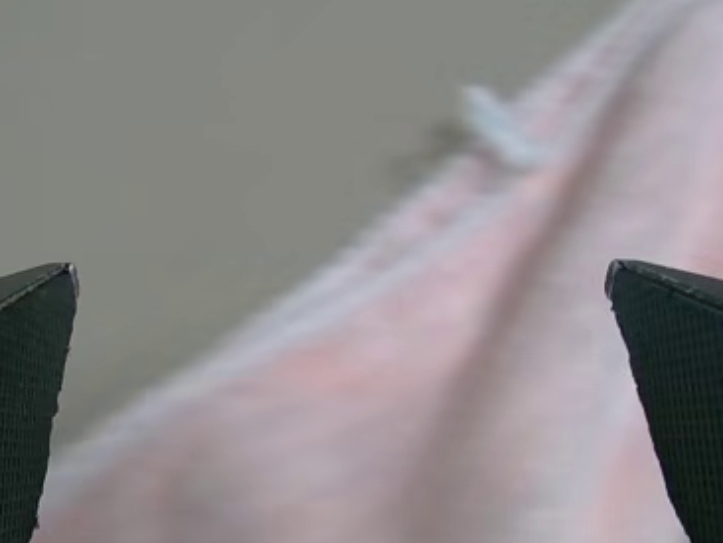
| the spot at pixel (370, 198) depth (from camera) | 25.6 centimeters |
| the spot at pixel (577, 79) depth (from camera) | 29.6 centimeters |
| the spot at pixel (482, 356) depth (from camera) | 20.8 centimeters |
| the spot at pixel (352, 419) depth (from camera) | 19.4 centimeters |
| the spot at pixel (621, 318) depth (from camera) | 10.8 centimeters |
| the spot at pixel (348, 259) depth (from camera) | 23.6 centimeters |
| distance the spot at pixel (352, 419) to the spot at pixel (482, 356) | 3.9 centimeters |
